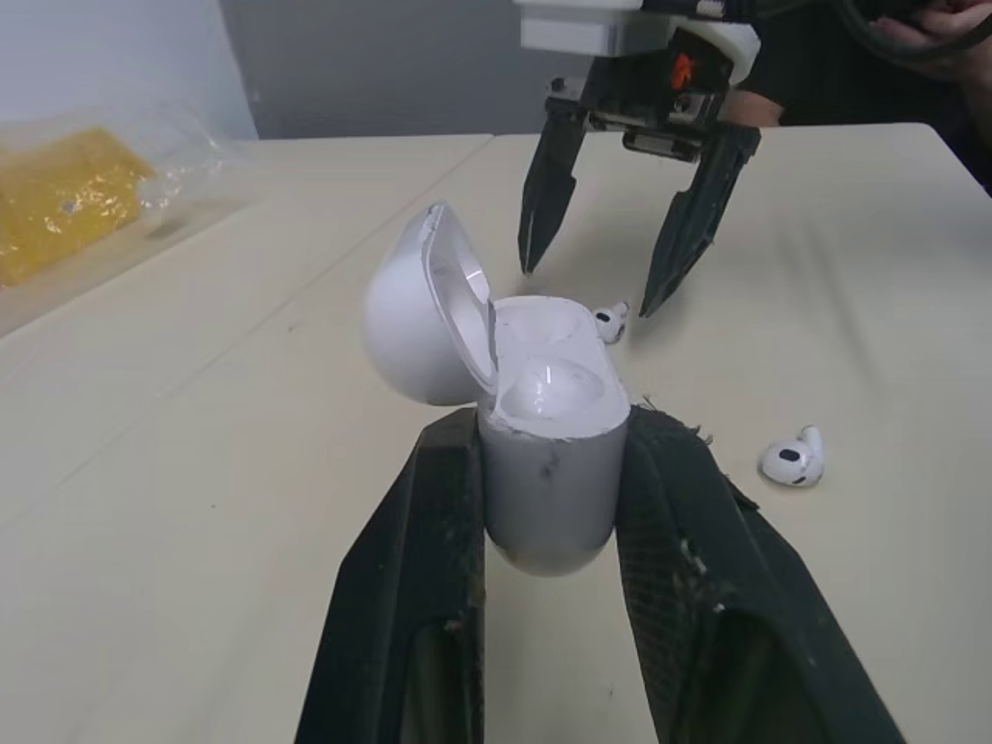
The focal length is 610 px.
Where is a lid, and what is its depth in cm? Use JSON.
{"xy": [428, 306], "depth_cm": 7.9}
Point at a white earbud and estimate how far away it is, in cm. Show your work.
Position in the image: (794, 464)
Opposite edges: (763, 456), (823, 456)
Span in the image = 823 - 763 = 60 px
Actual span ≈ 1.9 cm
Distance = focal length · actual span / span in the image = 610 · 1.9 / 60 = 19.3 cm
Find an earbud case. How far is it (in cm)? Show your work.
Position in the image: (524, 357)
Opposite edges: (406, 226), (611, 529)
Span in the image = √((611 - 406)² + (529 - 226)²) = 366 px
Actual span ≈ 5.3 cm
Distance = focal length · actual span / span in the image = 610 · 5.3 / 366 = 8.8 cm
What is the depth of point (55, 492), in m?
0.24
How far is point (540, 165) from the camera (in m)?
0.28
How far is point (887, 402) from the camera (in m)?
0.23
